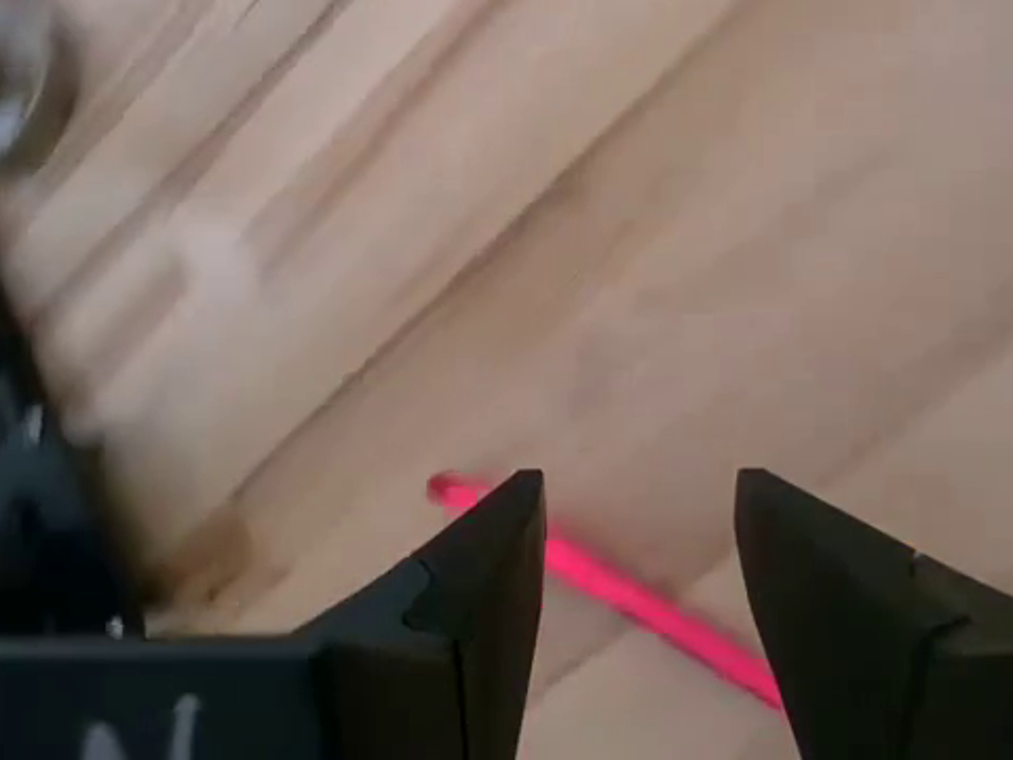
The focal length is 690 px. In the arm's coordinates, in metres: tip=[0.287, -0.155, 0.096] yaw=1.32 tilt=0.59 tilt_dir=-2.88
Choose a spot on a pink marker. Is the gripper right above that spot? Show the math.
Pink marker: at (629, 598)
Spot straight below the gripper: (731, 499)
Gap right in the image ≈ -0.033 m
Gap up in the image ≈ -0.032 m
Image right, in the arm's axes = (cos(yaw), sin(yaw)) = (cos(1.32), sin(1.32)) = (0.248, 0.969)
Image up, in the arm's axes = (-sin(yaw), cos(yaw)) = (-0.969, 0.248)
Move = gap right × image right + gap up × image up = -0.033 × (0.248, 0.969) + (-0.032) × (-0.969, 0.248) = (0.023, -0.040) m
Target = tip + move = (0.287, -0.155) + (0.023, -0.040) = (0.310, -0.195) m
Length of the move = √(0.023² + (-0.040)²) = 0.046 m
Lined up (within 0.02 m)? 0.046 ≥ 0.02, so no
